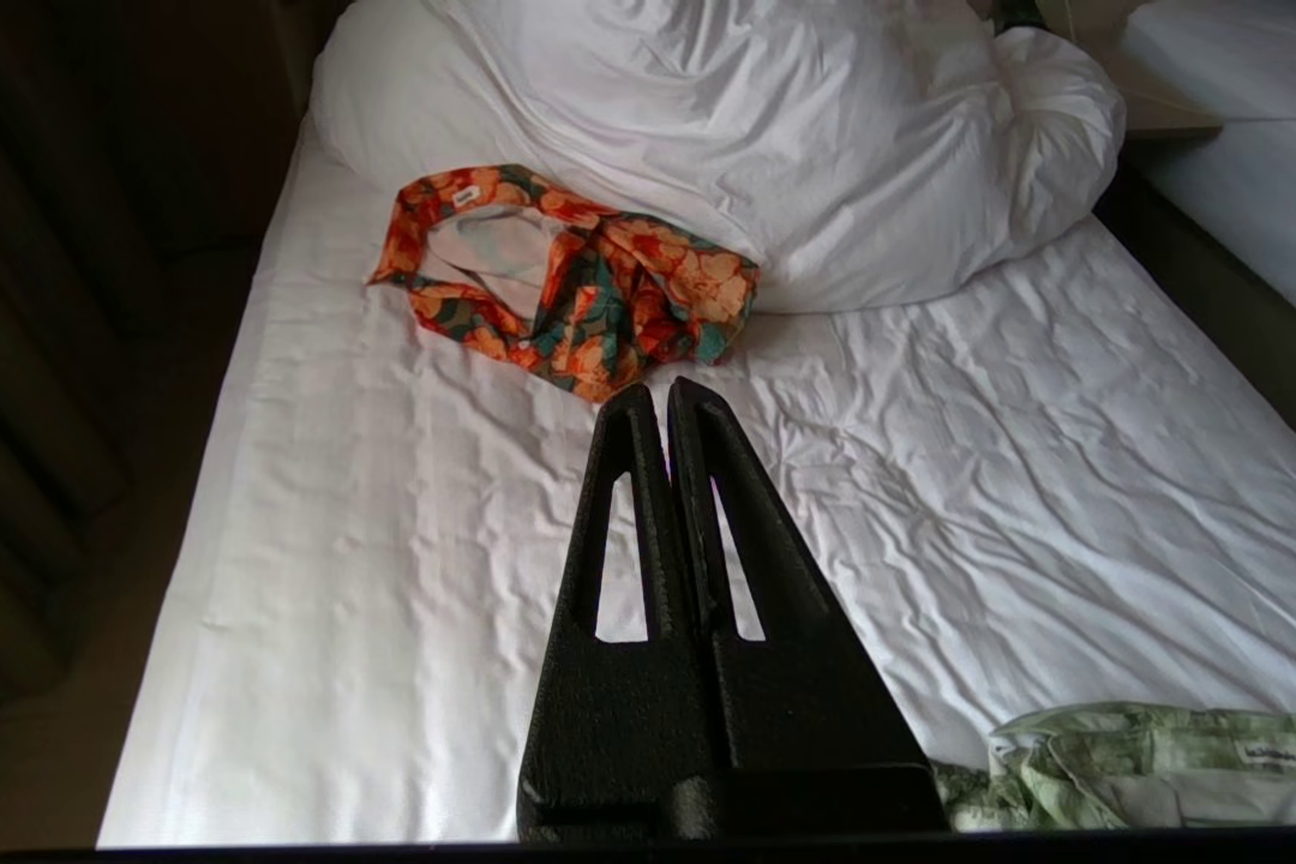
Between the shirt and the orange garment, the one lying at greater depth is the orange garment.
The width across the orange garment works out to 8 in.
